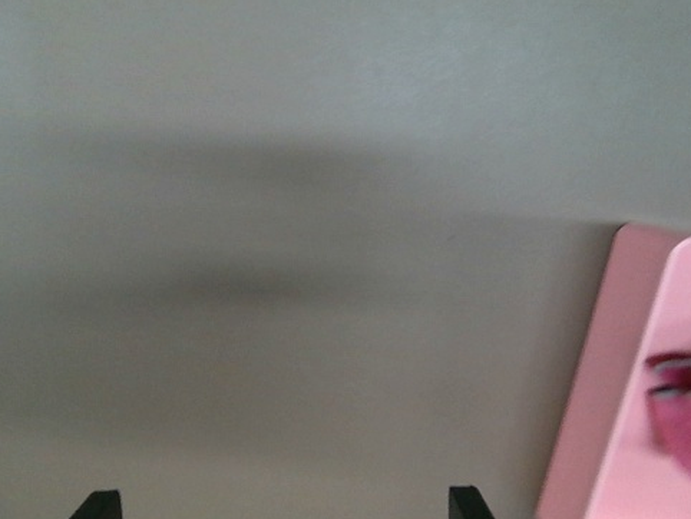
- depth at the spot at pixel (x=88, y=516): 12.6 cm
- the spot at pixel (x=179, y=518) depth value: 54.6 cm
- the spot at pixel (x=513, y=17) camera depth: 42.7 cm
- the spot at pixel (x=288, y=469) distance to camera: 52.9 cm
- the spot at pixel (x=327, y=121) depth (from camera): 44.9 cm
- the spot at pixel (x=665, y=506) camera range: 52.0 cm
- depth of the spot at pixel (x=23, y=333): 50.1 cm
